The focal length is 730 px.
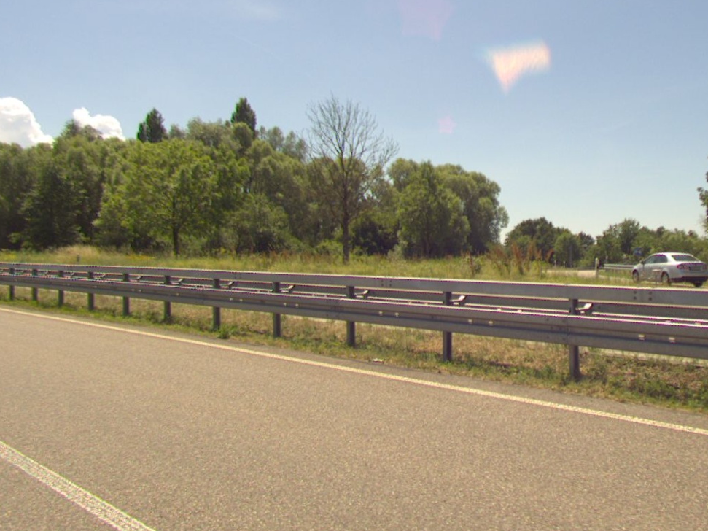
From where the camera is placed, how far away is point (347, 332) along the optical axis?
433 inches

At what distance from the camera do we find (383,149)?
134 feet

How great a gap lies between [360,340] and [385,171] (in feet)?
104

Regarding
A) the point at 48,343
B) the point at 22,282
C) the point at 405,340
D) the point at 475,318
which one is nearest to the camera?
the point at 475,318

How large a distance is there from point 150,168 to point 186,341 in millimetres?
43933

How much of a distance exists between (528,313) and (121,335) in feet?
23.1

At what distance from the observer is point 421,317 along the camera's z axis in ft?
30.3

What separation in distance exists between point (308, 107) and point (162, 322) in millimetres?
28234

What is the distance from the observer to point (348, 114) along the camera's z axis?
4168cm

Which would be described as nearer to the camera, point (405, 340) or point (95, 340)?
point (405, 340)

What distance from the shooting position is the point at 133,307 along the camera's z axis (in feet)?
58.0

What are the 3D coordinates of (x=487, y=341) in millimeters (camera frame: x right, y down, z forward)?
(1789, 994, 9600)

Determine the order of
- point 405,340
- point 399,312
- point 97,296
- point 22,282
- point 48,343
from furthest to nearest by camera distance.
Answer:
point 22,282 → point 97,296 → point 48,343 → point 405,340 → point 399,312

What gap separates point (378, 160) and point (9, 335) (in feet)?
95.2

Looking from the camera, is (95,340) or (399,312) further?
(95,340)

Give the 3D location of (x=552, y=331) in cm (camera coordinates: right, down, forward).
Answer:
(214, 70, 764)

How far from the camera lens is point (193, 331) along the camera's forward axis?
12.4 metres

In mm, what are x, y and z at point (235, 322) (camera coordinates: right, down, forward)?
(-2150, 1019, 14061)

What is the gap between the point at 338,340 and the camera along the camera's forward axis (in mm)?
11198

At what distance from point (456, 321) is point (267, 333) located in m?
4.61

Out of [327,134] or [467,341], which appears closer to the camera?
[467,341]

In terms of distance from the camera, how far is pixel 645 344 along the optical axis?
6.83 metres

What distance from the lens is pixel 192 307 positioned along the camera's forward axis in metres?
16.1
